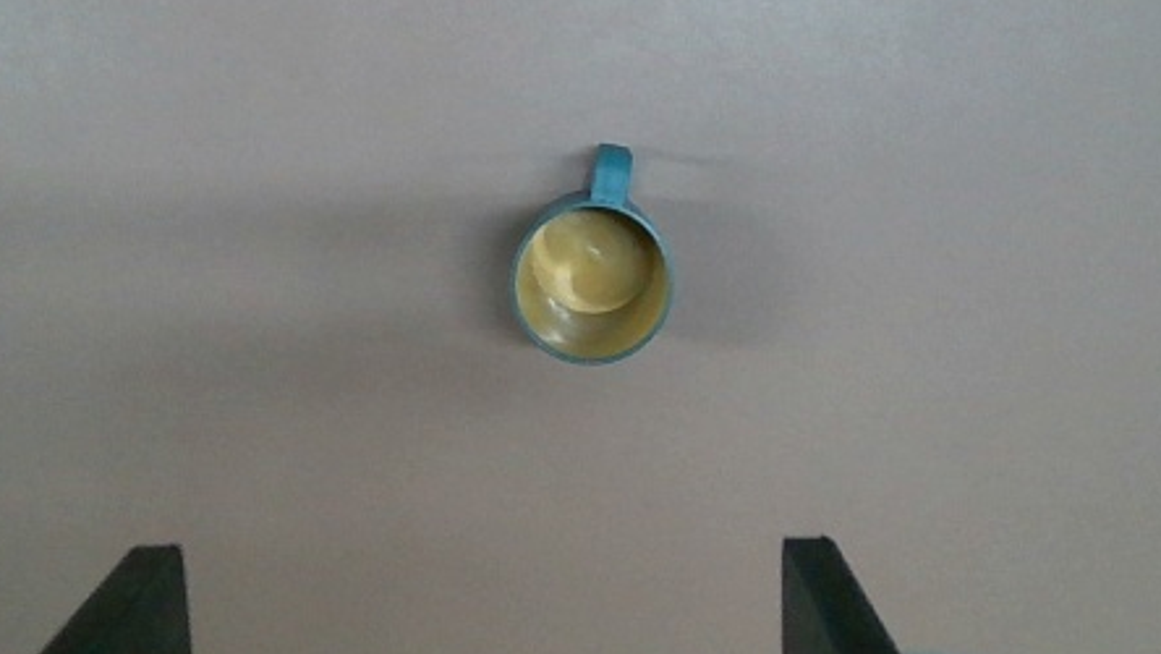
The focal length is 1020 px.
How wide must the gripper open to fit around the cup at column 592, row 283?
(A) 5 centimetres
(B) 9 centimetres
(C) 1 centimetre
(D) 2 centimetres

B

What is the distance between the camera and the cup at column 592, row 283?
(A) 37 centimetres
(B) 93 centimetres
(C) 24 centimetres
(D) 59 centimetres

D

